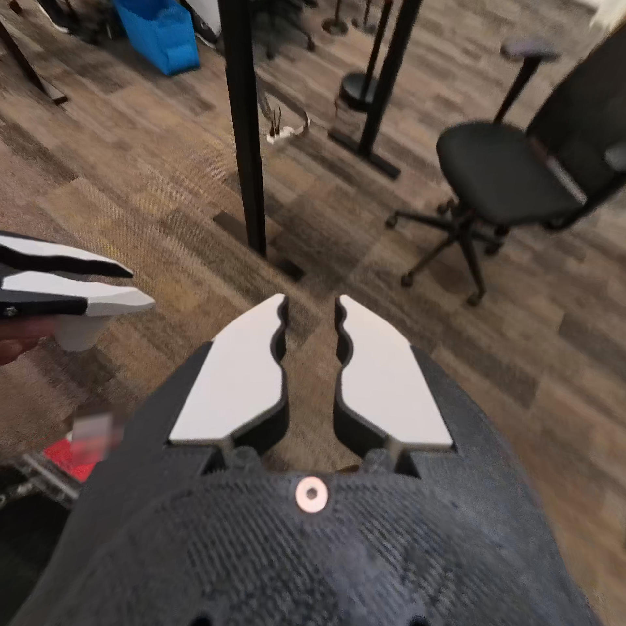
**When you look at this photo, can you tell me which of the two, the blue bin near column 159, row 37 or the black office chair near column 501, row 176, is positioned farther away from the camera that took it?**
blue bin

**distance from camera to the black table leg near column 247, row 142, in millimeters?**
840

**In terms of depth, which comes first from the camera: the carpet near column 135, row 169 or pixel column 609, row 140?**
pixel column 609, row 140

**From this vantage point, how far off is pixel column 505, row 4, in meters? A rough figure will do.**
3.20

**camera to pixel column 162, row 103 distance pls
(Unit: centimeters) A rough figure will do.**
173

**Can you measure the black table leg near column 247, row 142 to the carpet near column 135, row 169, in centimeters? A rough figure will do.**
105

